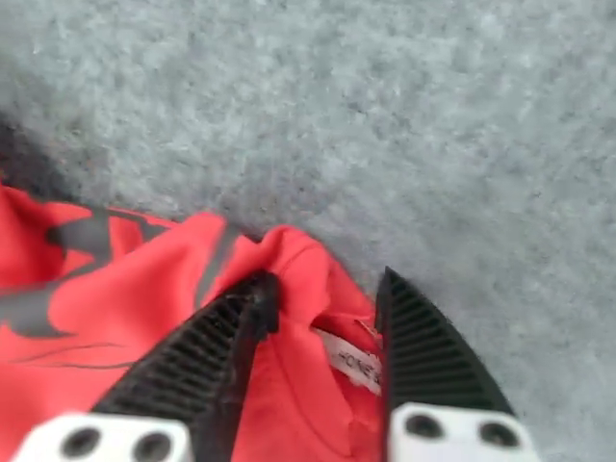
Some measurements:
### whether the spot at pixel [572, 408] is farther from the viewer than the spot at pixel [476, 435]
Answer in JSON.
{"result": true}

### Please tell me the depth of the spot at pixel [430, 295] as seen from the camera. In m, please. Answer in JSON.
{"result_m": 0.150}

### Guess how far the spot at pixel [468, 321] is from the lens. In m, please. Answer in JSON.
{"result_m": 0.155}

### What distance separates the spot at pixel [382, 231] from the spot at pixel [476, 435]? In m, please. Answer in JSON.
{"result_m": 0.075}

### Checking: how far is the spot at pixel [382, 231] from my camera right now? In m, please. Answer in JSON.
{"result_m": 0.142}

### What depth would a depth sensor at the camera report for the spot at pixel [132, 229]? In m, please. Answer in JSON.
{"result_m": 0.137}

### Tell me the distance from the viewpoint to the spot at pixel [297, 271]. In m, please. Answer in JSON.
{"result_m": 0.134}

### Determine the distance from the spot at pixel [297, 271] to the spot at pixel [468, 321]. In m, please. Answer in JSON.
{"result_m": 0.066}

